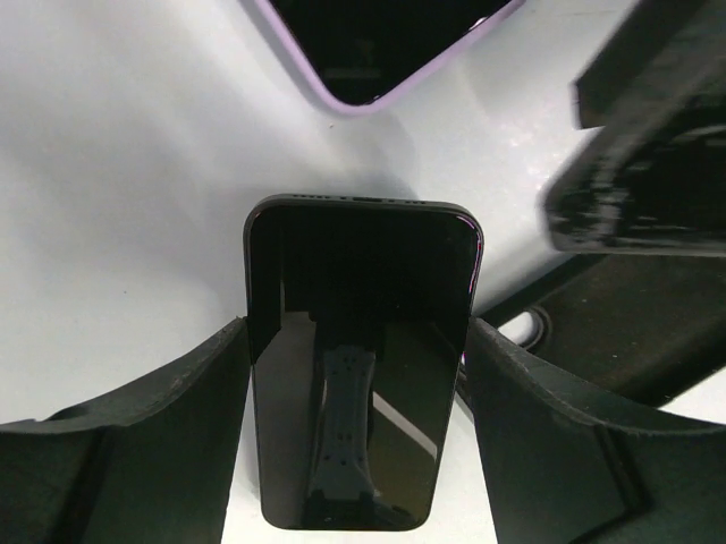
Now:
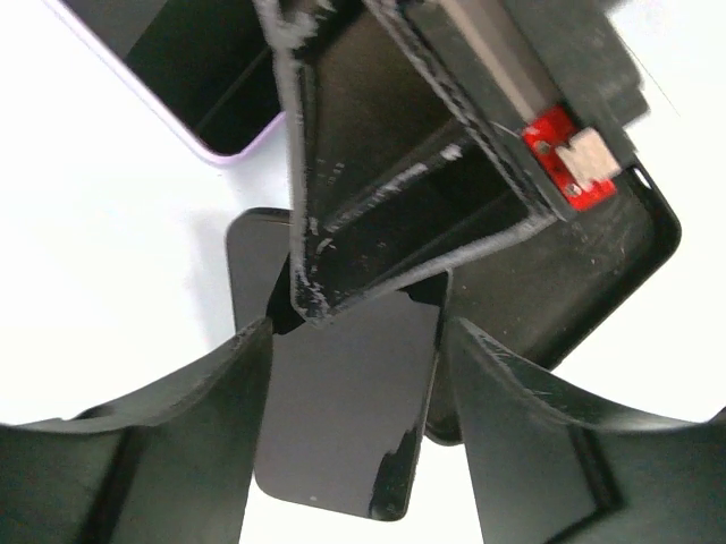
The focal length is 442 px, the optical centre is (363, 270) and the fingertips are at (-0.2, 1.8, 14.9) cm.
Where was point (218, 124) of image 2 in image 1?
[349, 65]
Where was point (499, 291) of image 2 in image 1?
[622, 311]
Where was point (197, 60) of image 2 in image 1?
out of view
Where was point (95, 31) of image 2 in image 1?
out of view
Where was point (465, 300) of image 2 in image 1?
[581, 315]
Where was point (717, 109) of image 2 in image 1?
out of view
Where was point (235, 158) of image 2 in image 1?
[360, 111]
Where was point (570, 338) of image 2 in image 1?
[684, 373]
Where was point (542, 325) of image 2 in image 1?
[656, 355]
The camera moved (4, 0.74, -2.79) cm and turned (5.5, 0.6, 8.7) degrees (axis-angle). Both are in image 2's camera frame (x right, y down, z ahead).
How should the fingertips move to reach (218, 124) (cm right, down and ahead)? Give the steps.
Same point in image 1: (349, 65)
Lens distortion: small
With the camera's turn undone = (349, 65) rotated by (-5.5, -0.6, -8.7) degrees = (318, 119)
Shift in x = 318 − 218 = 100 px
Pixels from centre = 318 − 363 = -45 px
Depth = (focal length × move right − pixels from centre × move ahead) ÷ shift = (442 × 4 − (-45) × (-2.79)) ÷ 100 = (1768 − 125.55) ÷ 100 = 1642.45 ÷ 100 = 16.4 cm
Right of the camera = (x − centre x) × depth ÷ focal length = (218 − 363) × 16.4 ÷ 442 = -5.4 cm
Down from the camera = (y − centre y) × depth ÷ focal length = (124 − 270) × 16.4 ÷ 442 = -5.4 cm
From the fingertips = (right, down, depth) − fingertips = (-5.4, -5.4, 16.4) − (-0.2, 1.8, 14.9) = (-5.2, -7.2, 1.5) cm
Would closing now pinch that exact spot? no
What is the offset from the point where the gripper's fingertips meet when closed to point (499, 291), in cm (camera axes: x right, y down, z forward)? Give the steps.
Same point in image 1: (622, 311)
Lens distortion: small
With the camera's turn undone = (622, 311) rotated by (-5.5, -0.6, -8.7) degrees = (625, 314)
Shift in x = 625 − 499 = 126 px
Pixels from centre = 625 − 363 = 262 px
Depth = (focal length × move right − pixels from centre × move ahead) ÷ shift = (442 × 4 − 262 × (-2.79)) ÷ 126 = (1768 − (-730.98)) ÷ 126 = 2498.98 ÷ 126 = 19.8 cm
Right of the camera = (x − centre x) × depth ÷ focal length = (499 − 363) × 19.8 ÷ 442 = 6.1 cm
Down from the camera = (y − centre y) × depth ÷ focal length = (291 − 270) × 19.8 ÷ 442 = 0.9 cm
From the fingertips = (right, down, depth) − fingertips = (6.1, 0.9, 19.8) − (-0.2, 1.8, 14.9) = (6.3, -0.9, 4.9) cm
Would closing now pinch that exact spot? no
